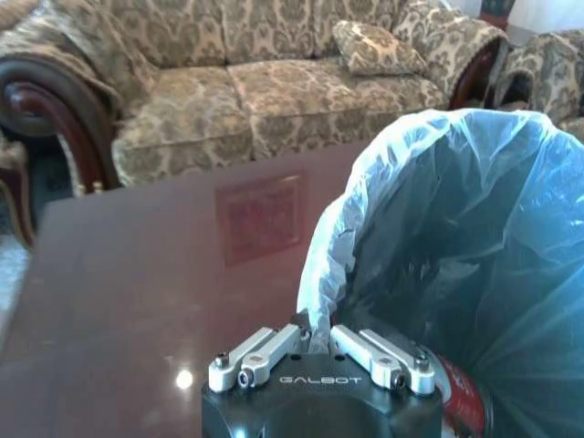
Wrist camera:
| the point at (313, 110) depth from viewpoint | 1.3 m. |
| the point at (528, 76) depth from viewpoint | 1.4 m. |
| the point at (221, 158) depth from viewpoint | 1.2 m. |
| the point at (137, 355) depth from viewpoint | 0.5 m. |
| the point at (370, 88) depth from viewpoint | 1.5 m. |
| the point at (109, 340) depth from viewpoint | 0.5 m. |
